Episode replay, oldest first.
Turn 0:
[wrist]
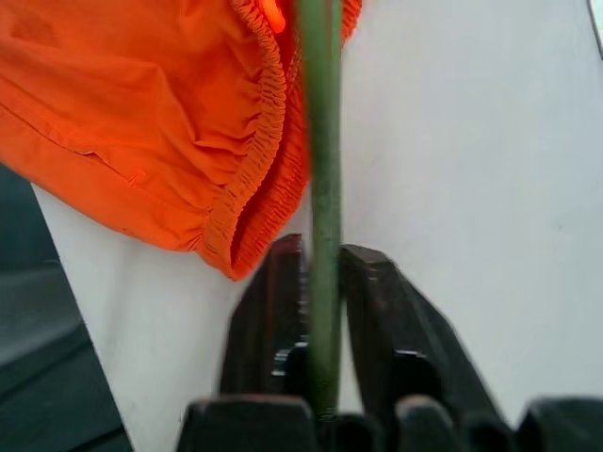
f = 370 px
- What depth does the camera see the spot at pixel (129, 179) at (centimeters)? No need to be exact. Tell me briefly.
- About 19 centimetres.
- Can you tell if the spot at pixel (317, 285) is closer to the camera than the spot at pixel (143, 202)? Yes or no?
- Yes
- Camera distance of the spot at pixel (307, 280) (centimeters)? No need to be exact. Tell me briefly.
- Estimated at 7 centimetres.
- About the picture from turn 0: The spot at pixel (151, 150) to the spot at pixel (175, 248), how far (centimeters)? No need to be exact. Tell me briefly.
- That's roughly 5 centimetres.
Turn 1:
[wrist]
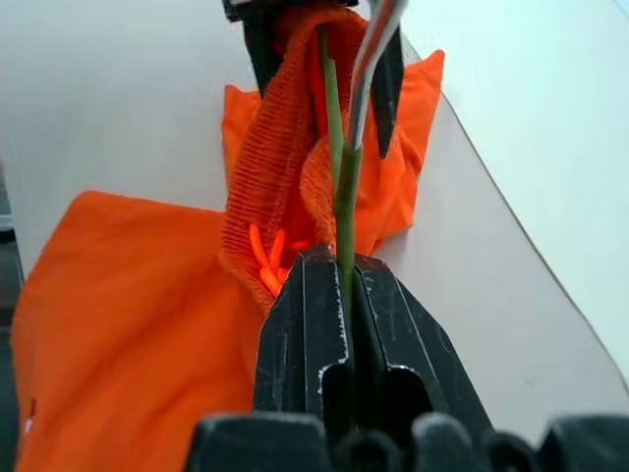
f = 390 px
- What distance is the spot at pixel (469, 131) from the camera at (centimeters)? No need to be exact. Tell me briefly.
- Close to 39 centimetres.
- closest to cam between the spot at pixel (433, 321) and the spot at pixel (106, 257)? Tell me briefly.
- Closer: the spot at pixel (433, 321)
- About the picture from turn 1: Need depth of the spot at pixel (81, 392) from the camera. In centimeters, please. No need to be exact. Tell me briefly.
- Depth: 23 centimetres.
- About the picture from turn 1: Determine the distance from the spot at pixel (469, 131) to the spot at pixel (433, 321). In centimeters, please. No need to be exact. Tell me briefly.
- It's about 37 centimetres.
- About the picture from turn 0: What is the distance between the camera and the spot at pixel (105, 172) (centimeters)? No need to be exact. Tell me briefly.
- That's 19 centimetres.
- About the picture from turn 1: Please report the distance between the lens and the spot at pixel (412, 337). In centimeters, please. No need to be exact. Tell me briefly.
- 6 centimetres or so.
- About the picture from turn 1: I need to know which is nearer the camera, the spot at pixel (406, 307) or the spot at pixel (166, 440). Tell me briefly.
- The nearer one is the spot at pixel (406, 307).
